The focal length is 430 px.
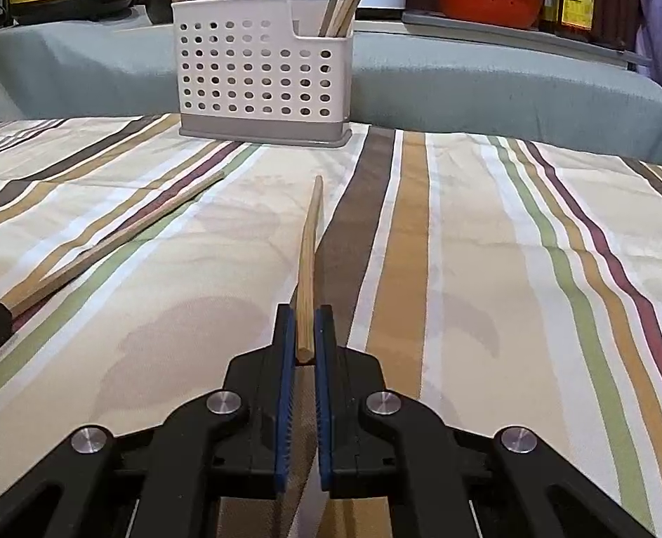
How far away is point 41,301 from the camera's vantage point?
18.7 centimetres

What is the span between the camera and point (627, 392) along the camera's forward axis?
15.2 cm

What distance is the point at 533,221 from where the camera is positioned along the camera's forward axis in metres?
0.28

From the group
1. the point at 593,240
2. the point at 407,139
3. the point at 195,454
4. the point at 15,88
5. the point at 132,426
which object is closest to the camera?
the point at 195,454

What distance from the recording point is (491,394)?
0.523 feet

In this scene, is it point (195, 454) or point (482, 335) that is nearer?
point (195, 454)

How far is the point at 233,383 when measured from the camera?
0.286 ft

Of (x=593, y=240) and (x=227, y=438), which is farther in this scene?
(x=593, y=240)

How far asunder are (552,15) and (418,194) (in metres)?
0.53

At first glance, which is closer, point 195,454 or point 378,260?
point 195,454

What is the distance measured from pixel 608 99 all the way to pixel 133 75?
2.245 ft

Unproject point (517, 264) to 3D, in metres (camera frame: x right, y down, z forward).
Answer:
(0.108, 0.000, 0.237)

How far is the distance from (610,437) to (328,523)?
111 millimetres

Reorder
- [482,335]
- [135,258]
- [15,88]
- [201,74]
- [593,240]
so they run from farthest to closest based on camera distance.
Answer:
[15,88], [201,74], [593,240], [135,258], [482,335]

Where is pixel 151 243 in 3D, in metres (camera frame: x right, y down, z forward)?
(-0.106, -0.013, 0.241)

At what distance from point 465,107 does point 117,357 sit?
19.51 inches

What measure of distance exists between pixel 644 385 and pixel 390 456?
15.8cm

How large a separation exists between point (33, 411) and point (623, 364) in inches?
9.94

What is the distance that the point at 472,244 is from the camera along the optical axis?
0.841 ft

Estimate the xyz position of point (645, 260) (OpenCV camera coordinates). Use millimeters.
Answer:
(216, 2, 240)

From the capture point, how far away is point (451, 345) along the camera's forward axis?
184 millimetres

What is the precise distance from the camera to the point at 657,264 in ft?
0.78

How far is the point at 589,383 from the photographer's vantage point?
15.9 centimetres
